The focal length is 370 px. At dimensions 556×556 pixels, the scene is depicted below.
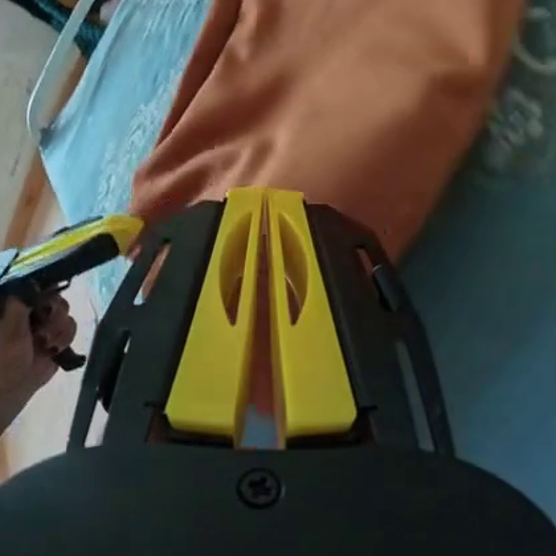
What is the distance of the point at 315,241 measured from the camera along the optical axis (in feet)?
0.323

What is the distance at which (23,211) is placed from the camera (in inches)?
90.12

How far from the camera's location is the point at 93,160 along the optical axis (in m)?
0.496

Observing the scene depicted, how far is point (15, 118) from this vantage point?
1.912 meters

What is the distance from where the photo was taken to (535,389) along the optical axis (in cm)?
14.8

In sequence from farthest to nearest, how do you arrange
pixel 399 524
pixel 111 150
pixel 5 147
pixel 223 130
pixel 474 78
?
pixel 5 147, pixel 111 150, pixel 223 130, pixel 474 78, pixel 399 524

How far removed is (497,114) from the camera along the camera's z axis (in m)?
0.168

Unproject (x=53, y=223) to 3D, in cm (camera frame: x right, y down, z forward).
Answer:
(-145.4, -30.4, 213.3)

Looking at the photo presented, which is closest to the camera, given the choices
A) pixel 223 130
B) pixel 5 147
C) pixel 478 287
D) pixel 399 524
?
pixel 399 524

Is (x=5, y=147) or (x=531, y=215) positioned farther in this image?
(x=5, y=147)

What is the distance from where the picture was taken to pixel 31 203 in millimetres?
2295

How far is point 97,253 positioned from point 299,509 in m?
0.232

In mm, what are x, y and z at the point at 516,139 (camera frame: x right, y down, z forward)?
(126, -66, 161)

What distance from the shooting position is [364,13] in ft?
0.540

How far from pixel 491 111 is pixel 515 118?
14 millimetres

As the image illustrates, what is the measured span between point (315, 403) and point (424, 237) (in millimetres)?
149

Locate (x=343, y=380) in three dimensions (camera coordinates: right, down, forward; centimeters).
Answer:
(1.3, 2.0, 7.2)

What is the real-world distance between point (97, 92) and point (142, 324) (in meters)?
0.646

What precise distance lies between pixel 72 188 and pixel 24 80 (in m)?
2.112

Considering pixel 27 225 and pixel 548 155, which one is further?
pixel 27 225

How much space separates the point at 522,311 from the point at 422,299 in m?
0.052

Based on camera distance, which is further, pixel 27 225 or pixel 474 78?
pixel 27 225

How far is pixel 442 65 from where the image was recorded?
13.7cm
